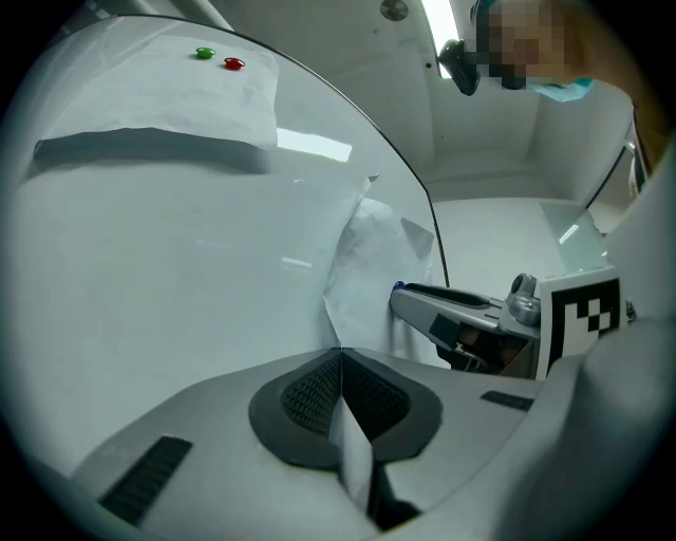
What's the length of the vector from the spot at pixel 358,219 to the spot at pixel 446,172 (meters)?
2.309 meters
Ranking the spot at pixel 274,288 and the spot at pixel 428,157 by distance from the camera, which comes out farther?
the spot at pixel 428,157
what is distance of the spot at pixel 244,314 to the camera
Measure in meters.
0.074 meters
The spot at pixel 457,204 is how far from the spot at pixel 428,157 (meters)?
0.784 meters
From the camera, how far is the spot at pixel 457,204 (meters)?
1.359 meters
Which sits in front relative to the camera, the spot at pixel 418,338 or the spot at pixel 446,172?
the spot at pixel 418,338
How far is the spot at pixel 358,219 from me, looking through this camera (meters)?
0.158 meters
